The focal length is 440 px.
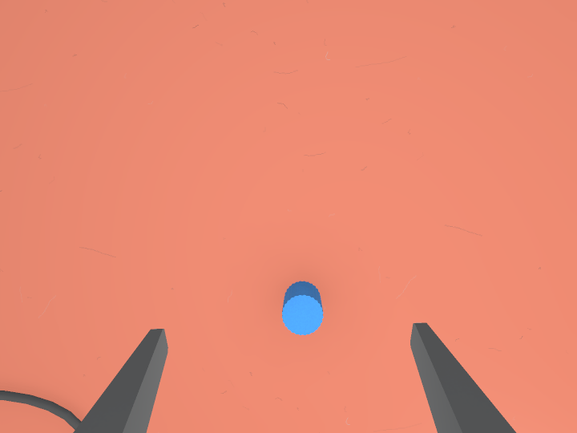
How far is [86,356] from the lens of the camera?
0.751 feet

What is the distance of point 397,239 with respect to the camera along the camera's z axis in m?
0.22

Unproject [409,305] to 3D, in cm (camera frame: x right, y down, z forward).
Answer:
(6.1, 4.6, 22.2)

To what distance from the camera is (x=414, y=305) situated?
0.22 metres

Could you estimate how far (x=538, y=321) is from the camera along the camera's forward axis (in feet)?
0.72

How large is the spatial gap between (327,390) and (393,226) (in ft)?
0.30

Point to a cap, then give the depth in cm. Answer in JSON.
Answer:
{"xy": [302, 308], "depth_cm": 19.6}

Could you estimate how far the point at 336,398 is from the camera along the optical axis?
22.7cm

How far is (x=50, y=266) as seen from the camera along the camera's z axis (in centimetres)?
22.6

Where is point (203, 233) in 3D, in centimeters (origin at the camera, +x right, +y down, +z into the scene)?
(-4.3, 0.9, 22.2)

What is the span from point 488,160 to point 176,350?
18.5cm

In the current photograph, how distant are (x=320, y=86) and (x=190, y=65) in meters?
0.07

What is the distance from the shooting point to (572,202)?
0.706ft

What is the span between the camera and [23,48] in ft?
0.71

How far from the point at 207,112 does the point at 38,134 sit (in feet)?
0.28
